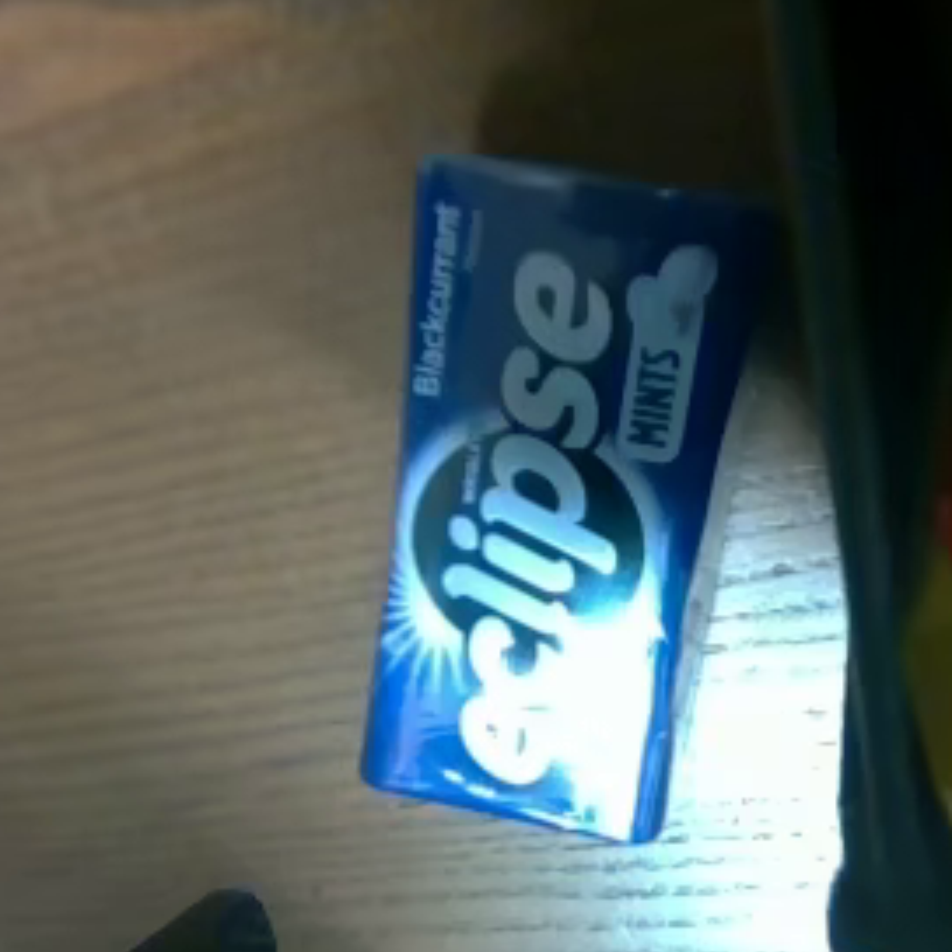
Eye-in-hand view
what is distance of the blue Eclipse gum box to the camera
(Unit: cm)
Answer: Somewhere near 11.8 centimetres.
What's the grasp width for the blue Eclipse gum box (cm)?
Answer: Around 3.4 centimetres, I'd say.
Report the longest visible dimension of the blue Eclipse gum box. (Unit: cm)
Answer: 7.4 centimetres end to end.
